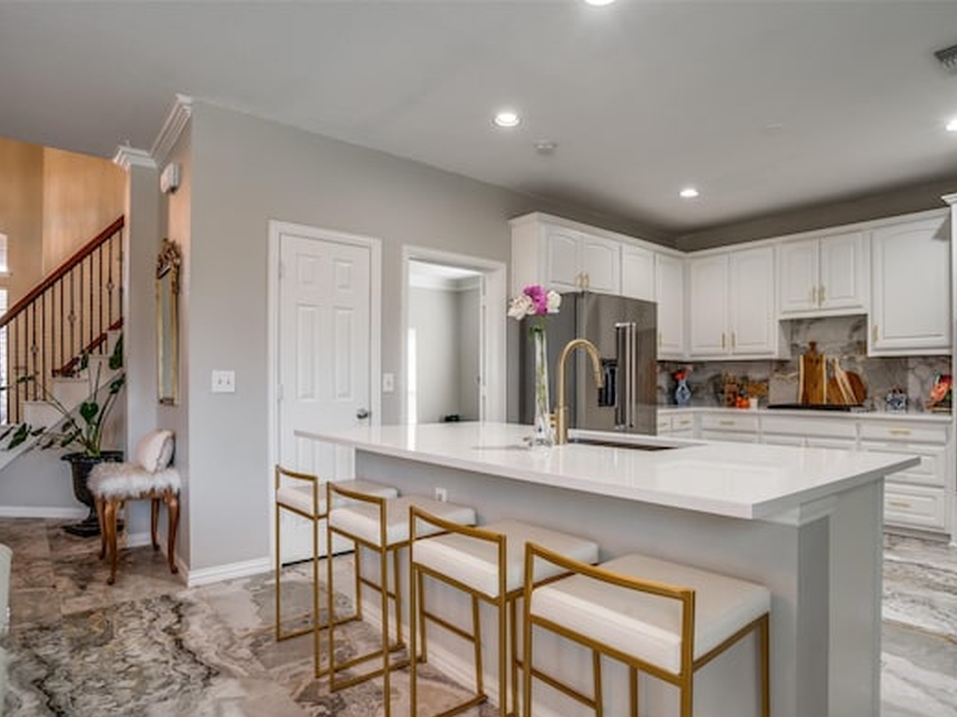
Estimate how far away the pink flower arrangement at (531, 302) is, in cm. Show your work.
Opposite edges: (508, 305), (561, 296)
Real size ≈ 21.5 cm
Size in the image = √((561 - 508)² + (305 - 296)²) = 54 px
Focal length ≈ 590 px
Distance from the camera = focal length · real size / size in the image = 590 · 21.5 / 54 = 234.9 cm
